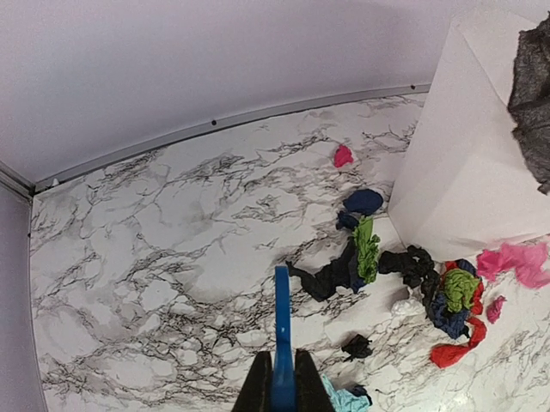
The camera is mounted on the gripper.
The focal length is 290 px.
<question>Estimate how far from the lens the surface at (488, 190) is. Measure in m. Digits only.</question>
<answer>0.186</answer>
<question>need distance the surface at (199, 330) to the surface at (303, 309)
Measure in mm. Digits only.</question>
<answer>142</answer>
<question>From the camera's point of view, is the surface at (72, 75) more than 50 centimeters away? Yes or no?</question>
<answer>no</answer>
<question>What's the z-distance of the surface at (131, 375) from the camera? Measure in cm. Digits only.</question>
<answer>32.9</answer>
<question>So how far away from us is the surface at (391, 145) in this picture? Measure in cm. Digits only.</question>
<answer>45.8</answer>
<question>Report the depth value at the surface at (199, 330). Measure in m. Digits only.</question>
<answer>0.356</answer>
